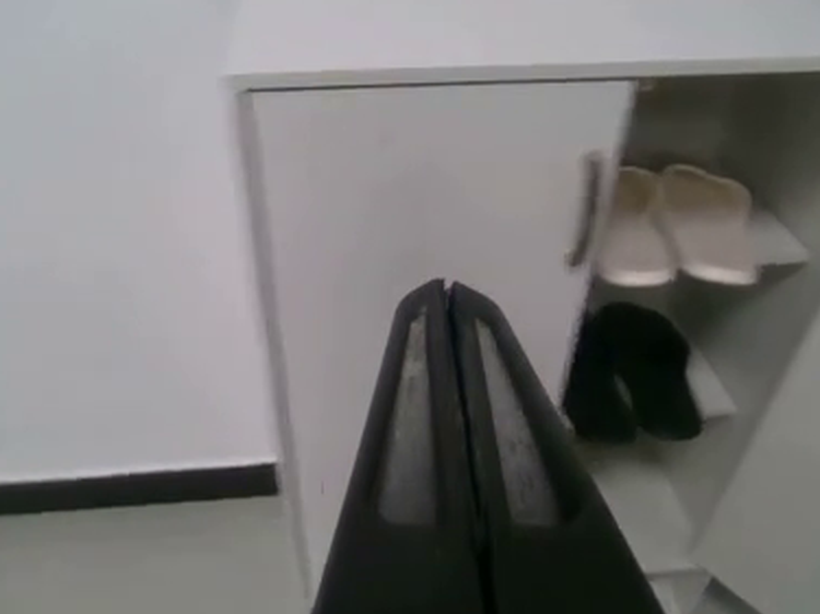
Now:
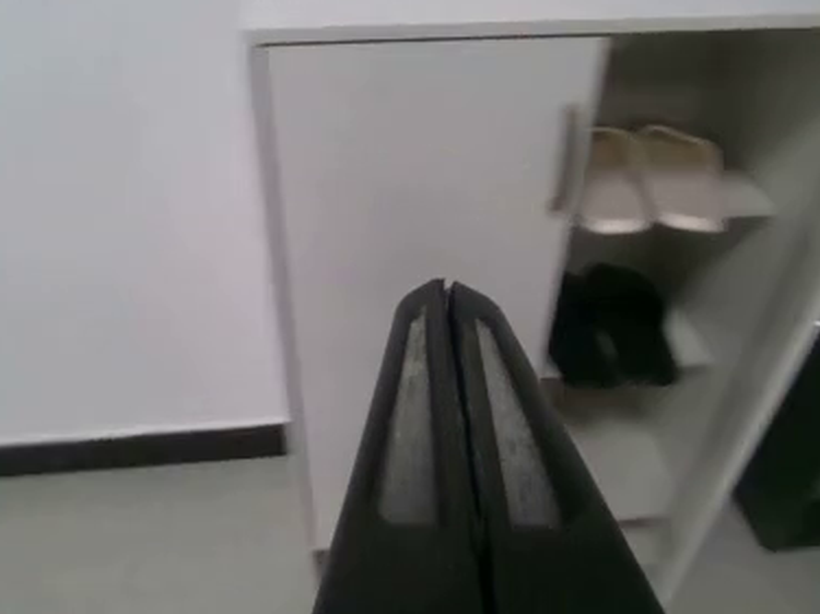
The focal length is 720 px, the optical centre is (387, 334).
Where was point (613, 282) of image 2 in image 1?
[634, 326]
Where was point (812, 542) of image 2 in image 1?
out of view
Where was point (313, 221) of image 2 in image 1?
[307, 278]
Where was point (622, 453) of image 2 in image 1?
[643, 504]
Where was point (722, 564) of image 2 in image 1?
out of view
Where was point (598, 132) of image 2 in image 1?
[622, 175]
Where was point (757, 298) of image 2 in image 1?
[789, 350]
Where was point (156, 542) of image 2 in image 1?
[144, 590]
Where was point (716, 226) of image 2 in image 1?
[746, 277]
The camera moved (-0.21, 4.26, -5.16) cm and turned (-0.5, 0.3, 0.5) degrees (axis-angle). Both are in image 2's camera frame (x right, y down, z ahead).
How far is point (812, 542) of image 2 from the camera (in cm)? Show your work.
Match in image 1: out of view, so can't triangulate
Depth by eye ≈ 101.7 cm
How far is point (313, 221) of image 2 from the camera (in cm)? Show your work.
Match in image 1: (307, 278)
Lens distortion: small
With the camera's turn undone = (307, 278) rotated by (0.5, -0.3, -0.5) degrees = (303, 272)
Shift in y = 272 - 221 = 51 px
Pixels from centre = 272 - 334 = -62 px
Depth = (focal length * move down - pixels from centre * move ahead) / shift = (720 * 4.26 - (-62) * (-5.16)) / 51 = (3067.2 - 319.92) / 51 = 2747.28 / 51 = 53.9 cm
